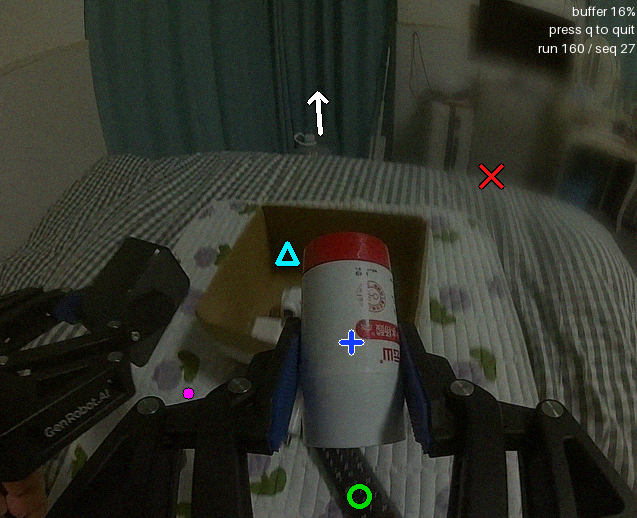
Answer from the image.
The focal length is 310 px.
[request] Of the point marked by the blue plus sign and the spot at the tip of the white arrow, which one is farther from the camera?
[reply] The spot at the tip of the white arrow
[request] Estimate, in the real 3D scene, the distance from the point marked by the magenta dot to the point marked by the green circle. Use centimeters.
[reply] 22.5 centimetres
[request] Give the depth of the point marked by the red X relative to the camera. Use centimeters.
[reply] 176.1 centimetres
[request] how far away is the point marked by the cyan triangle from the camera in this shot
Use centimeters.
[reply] 47.1 centimetres
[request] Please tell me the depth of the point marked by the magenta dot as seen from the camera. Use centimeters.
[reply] 33.0 centimetres
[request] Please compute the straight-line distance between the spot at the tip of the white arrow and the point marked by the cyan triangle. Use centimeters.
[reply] 211.7 centimetres
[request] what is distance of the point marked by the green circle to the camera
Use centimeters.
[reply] 23.6 centimetres
